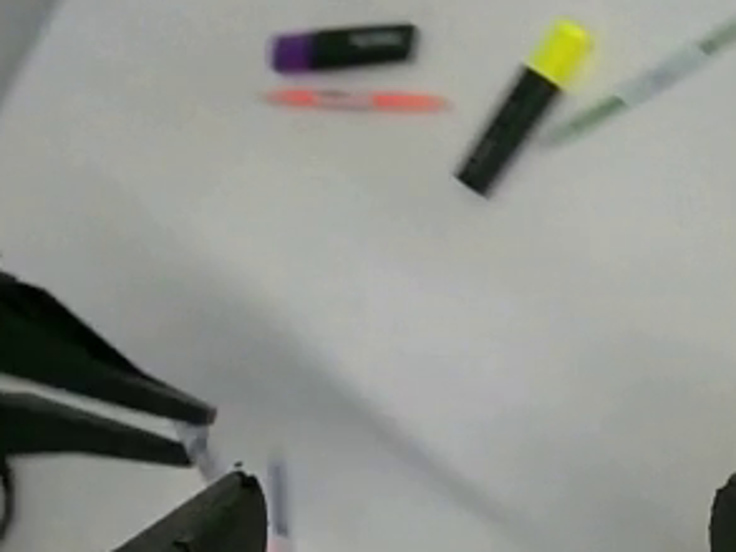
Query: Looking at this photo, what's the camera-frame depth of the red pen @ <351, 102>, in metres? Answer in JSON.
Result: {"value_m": 0.640}
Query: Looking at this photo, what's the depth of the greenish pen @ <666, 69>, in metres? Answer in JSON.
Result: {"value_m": 0.515}
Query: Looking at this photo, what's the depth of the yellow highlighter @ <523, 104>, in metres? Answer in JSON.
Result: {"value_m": 0.547}
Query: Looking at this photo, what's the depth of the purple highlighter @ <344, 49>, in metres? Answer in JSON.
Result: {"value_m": 0.638}
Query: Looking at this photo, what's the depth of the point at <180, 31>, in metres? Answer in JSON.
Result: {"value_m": 0.760}
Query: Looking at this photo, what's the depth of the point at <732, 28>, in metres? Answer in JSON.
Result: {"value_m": 0.500}
